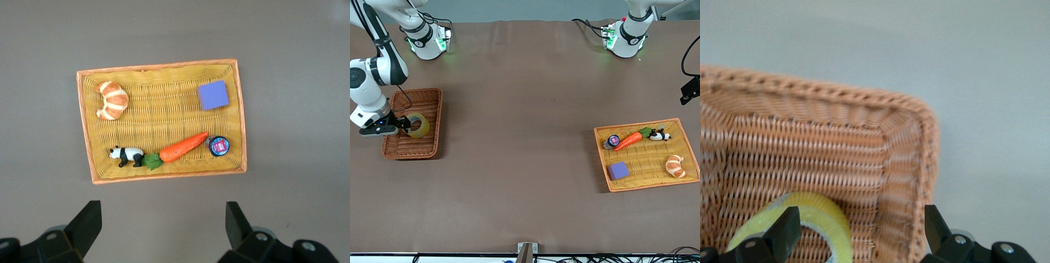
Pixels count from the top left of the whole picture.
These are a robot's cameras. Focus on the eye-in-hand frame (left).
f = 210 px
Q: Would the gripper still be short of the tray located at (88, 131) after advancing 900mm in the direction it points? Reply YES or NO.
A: NO
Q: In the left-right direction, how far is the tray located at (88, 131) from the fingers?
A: 213mm to the left
